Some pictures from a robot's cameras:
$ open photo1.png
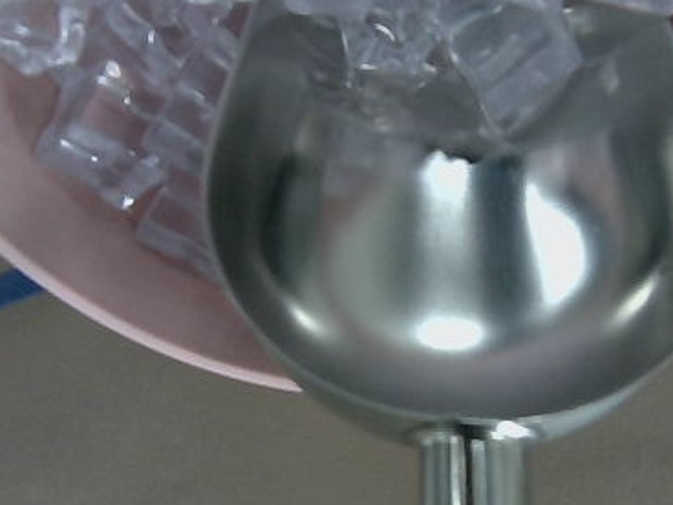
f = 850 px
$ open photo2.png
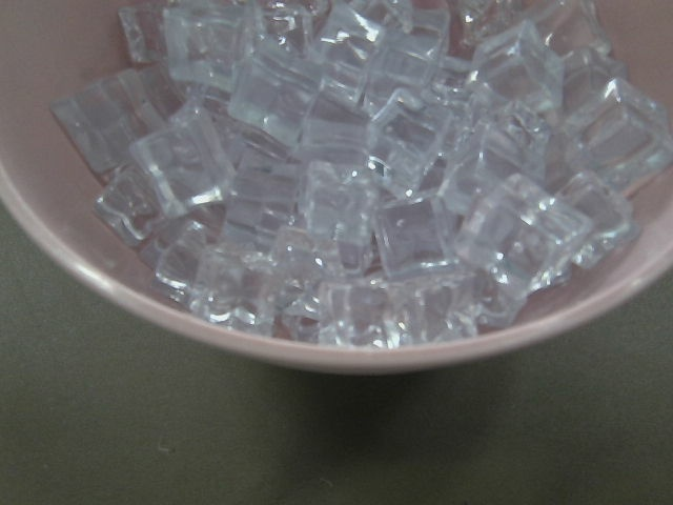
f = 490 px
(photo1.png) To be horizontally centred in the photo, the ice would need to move left.
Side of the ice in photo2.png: left.
